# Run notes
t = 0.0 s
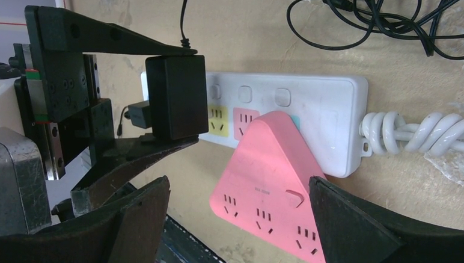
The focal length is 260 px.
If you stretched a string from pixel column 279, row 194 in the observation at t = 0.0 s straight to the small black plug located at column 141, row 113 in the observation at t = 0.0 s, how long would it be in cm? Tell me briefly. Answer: Looks like 18.0cm.
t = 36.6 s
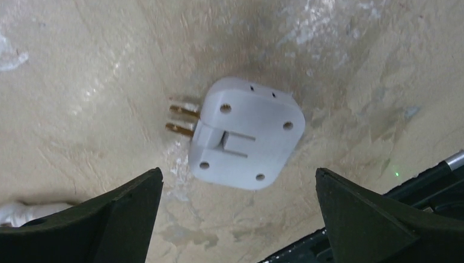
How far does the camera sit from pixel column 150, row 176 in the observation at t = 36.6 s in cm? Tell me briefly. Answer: Approximately 13.7cm.
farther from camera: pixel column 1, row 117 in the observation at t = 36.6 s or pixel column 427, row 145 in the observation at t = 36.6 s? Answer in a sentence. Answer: Pixel column 427, row 145 in the observation at t = 36.6 s is farther.
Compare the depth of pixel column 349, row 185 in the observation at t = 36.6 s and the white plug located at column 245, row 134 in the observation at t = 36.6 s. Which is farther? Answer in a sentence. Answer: The white plug located at column 245, row 134 in the observation at t = 36.6 s is further away.
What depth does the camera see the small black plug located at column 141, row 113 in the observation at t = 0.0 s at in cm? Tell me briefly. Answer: 29.8cm or so.
